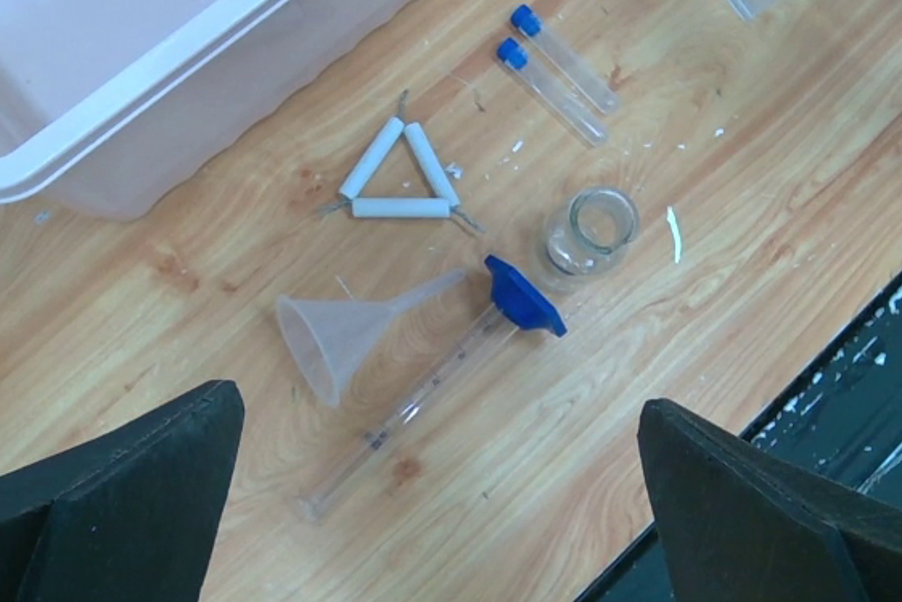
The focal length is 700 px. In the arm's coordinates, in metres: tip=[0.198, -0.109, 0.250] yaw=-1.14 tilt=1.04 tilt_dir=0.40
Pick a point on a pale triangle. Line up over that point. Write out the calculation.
Pale triangle: at (397, 190)
Where the gripper would land: (414, 420)
Error right in the image ≈ -0.014 m
Error up in the image ≈ 0.131 m
Image right, in the arm's axes = (cos(yaw), sin(yaw)) = (cos(-1.14), sin(-1.14)) = (0.418, -0.909)
Image up, in the arm's axes = (-sin(yaw), cos(yaw)) = (0.909, 0.418)
Move = error right × image right + error up × image up = -0.014 × (0.418, -0.909) + 0.131 × (0.909, 0.418) = (0.113, 0.067) m
New position = tip + move = (0.198, -0.109) + (0.113, 0.067) = (0.311, -0.042) m
Length of the move = √(0.113² + 0.067²) = 0.131 m
Lined up before moving (within 0.02 m)? 0.131 ≥ 0.02, so no
